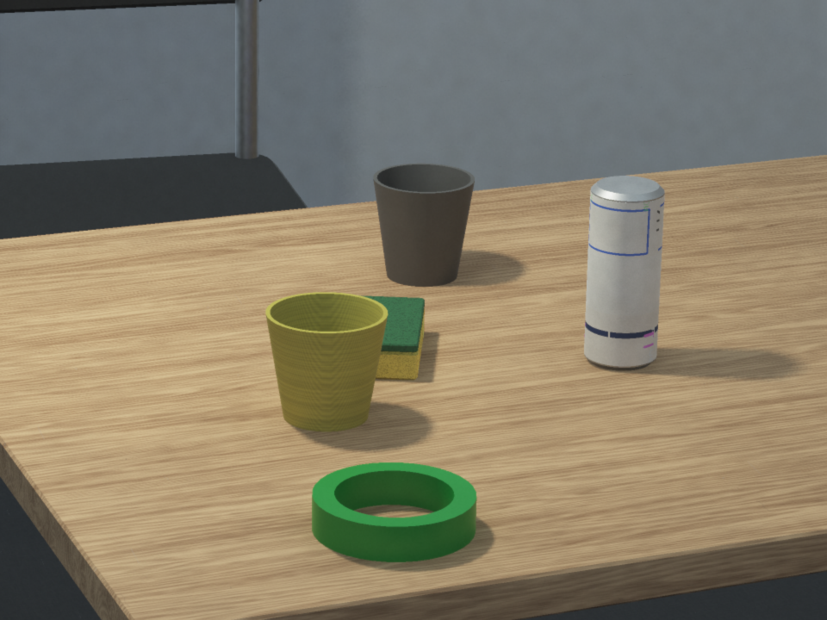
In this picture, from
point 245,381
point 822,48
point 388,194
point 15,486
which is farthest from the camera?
point 822,48

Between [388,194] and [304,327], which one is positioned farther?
[388,194]

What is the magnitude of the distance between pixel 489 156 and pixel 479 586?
284.6 centimetres

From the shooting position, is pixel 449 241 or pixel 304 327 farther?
pixel 449 241

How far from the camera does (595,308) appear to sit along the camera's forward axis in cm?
221.4

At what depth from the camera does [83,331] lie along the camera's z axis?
228.1 cm

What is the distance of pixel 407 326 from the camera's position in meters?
2.222

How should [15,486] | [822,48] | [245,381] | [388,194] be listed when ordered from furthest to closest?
[822,48] > [388,194] > [245,381] > [15,486]

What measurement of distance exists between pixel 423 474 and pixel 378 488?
3.1 cm

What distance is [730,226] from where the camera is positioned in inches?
100.39

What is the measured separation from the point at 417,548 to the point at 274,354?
0.253 m

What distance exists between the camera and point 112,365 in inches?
87.17

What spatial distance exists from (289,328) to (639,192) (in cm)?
28.6

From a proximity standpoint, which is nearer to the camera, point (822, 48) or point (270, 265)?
point (270, 265)

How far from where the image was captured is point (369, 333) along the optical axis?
6.818ft

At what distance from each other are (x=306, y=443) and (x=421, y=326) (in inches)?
7.86

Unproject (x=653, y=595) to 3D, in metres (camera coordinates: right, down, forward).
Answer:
(0.150, 0.179, 1.924)

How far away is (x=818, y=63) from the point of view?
4777 mm

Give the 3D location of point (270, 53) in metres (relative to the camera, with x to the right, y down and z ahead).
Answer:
(-0.211, -0.379, 4.546)

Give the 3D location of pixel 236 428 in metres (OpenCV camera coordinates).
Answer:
(-0.121, 0.081, 2.104)

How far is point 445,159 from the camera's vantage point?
15.330 feet

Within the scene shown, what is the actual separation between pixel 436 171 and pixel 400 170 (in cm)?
2.9

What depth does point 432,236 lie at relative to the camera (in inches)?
93.34
